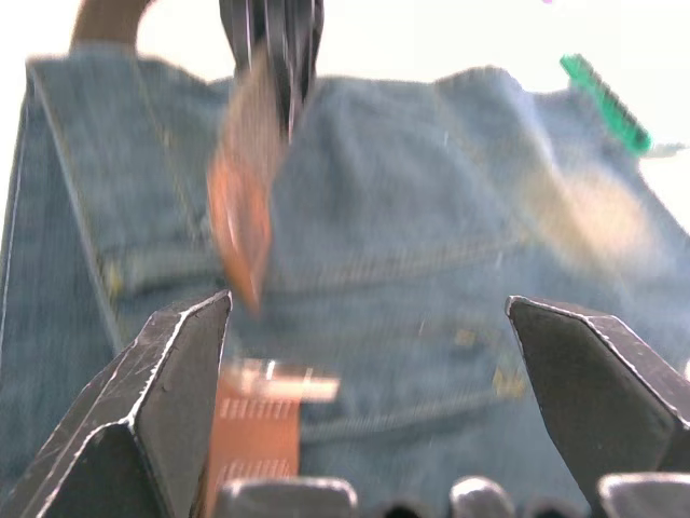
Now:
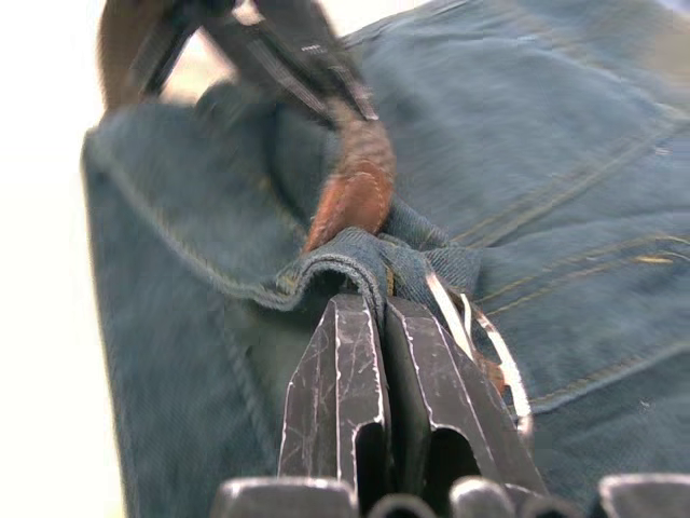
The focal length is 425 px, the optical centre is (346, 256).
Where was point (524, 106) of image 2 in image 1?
[422, 188]
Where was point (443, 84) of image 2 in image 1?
[369, 147]
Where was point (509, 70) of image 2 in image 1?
[422, 155]
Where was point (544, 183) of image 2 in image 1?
[413, 254]
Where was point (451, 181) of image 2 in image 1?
[345, 228]
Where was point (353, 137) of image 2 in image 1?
moved
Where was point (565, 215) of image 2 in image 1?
[418, 283]
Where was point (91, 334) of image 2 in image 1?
out of view
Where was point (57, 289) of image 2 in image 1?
out of view
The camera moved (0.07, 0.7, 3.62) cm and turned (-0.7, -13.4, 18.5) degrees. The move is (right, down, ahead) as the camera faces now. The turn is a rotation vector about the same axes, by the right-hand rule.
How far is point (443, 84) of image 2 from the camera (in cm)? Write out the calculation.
Same point in image 1: (369, 147)
Lens distortion: small
With the camera's turn undone = (369, 147) rotated by (0.7, 13.4, -18.5) degrees = (432, 120)
Disparity in y = 120 - 84 = 36 px
Pixels from centre = 120 - 256 = -136 px
Depth = (focal length · move down - pixels from centre · move ahead) / disparity = (425 · 0.7 - (-136) · 3.62) / 36 = (297.5 - (-492.32)) / 36 = 789.82 / 36 = 21.9 cm
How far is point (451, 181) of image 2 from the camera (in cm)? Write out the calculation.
Same point in image 1: (345, 228)
Lens distortion: small
With the camera's turn undone = (345, 228) rotated by (0.7, 13.4, -18.5) degrees = (434, 208)
Disparity in y = 208 - 181 = 27 px
Pixels from centre = 208 - 256 = -48 px
Depth = (focal length · move down - pixels from centre · move ahead) / disparity = (425 · 0.7 - (-48) · 3.62) / 27 = (297.5 - (-173.76)) / 27 = 471.26 / 27 = 17.5 cm
